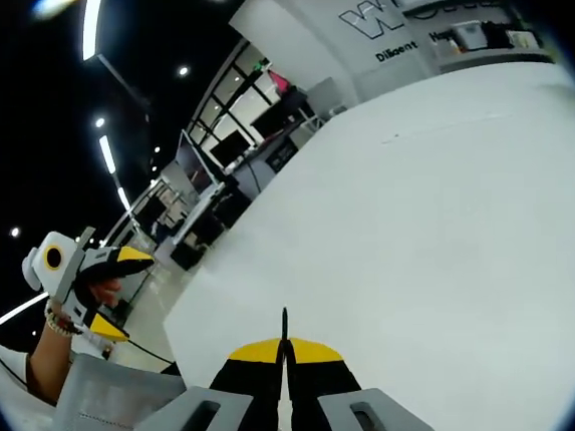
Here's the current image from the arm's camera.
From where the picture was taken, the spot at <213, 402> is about 4 centimeters away.
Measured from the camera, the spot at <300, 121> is 230 centimeters away.
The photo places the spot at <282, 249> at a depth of 35 centimeters.
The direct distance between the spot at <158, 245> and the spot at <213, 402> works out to 398 centimeters.
